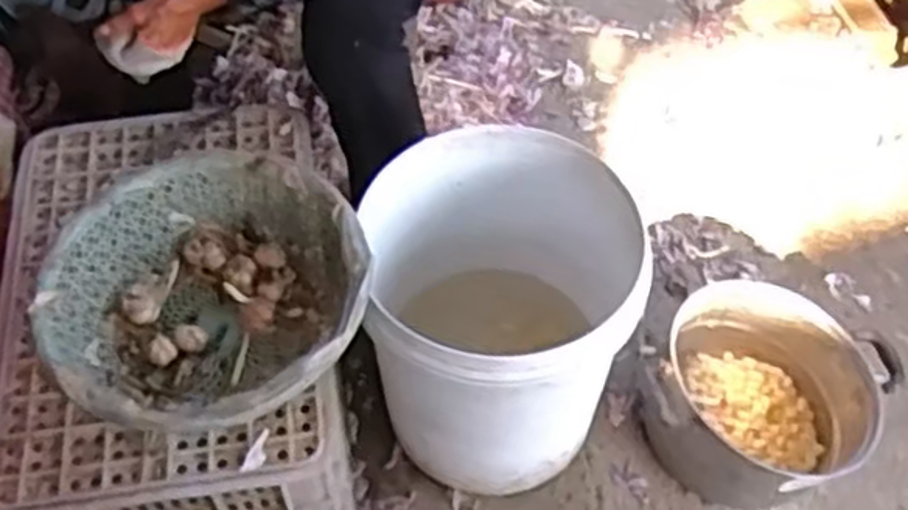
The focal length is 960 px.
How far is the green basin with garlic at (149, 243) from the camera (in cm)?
107.0
